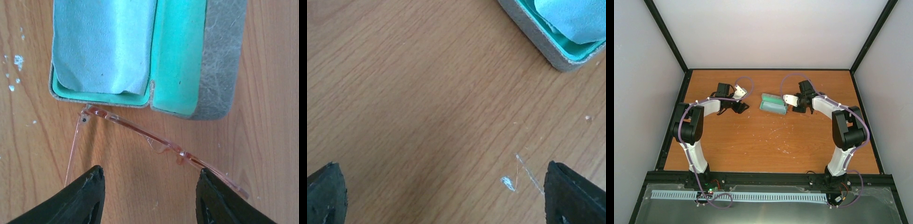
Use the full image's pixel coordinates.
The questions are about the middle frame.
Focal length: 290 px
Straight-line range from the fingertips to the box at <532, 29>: 10 cm.
